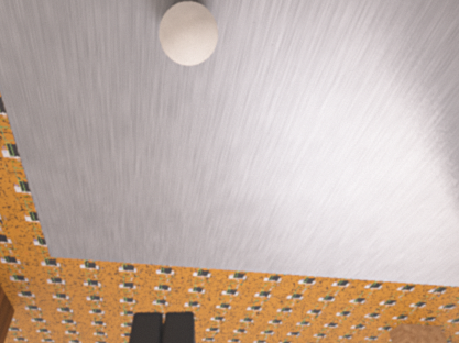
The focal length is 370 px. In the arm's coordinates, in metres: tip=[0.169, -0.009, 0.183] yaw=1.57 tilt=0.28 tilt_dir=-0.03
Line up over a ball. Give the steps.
Ball: pixel (188, 33)
Going straight down, the gripper lands at: (184, 21)
Offset right in the picture ≈ 0.002 m
Offset up in the picture ≈ -0.006 m
Picture right, in the arm's axes = (cos(yaw), sin(yaw)) = (cos(1.57), sin(1.57)) = (0.001, 1.000)
Picture up, in the arm's axes = (-sin(yaw), cos(yaw)) = (-1.000, 0.001)
Move = offset right × picture right + offset up × picture up = 0.002 × (0.001, 1.000) + (-0.006) × (-1.000, 0.001) = (0.006, 0.002) m
Goal = tip + move = (0.169, -0.009) + (0.006, 0.002) = (0.175, -0.007) m
Distance to move = √(0.006² + 0.002²) = 0.006 m
Lined up before moving (within 0.02 m)? 0.006 < 0.02, so yes
